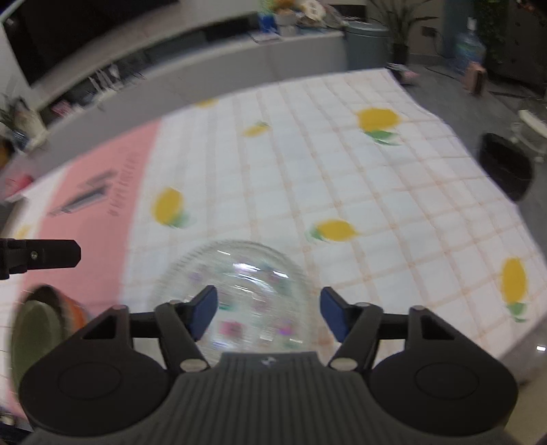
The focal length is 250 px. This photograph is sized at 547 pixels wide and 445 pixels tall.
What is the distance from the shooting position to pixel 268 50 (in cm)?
115.9

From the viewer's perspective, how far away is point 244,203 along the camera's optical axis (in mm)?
309

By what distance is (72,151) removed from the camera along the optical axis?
1333mm

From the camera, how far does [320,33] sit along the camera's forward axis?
112.1 cm

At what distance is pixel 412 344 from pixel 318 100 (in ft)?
1.54

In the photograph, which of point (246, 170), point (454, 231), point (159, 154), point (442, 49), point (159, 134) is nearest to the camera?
point (454, 231)

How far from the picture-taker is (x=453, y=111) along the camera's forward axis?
105.3cm

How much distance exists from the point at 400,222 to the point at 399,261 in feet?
0.16

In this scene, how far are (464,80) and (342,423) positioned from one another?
90.38 inches

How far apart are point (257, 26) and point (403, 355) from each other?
1801mm

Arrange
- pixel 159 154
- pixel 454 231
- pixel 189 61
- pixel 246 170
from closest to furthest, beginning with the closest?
1. pixel 454 231
2. pixel 246 170
3. pixel 159 154
4. pixel 189 61

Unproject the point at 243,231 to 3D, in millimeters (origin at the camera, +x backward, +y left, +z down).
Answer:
(-286, 30, -1)

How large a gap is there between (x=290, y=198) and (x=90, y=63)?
1.81 metres

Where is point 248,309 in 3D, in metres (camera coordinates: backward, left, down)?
(-0.232, 0.021, 0.072)

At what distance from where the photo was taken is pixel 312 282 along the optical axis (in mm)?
238

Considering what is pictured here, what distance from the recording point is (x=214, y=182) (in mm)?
339

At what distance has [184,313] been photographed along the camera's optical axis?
0.10 metres

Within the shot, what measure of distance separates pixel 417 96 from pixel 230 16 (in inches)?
47.76

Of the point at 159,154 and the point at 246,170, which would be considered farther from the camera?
the point at 159,154

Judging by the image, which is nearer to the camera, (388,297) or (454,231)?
(388,297)

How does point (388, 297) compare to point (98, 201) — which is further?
point (98, 201)

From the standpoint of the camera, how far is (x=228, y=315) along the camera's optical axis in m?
0.23

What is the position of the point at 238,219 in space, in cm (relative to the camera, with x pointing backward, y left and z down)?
(-29.6, 3.7, -1.4)
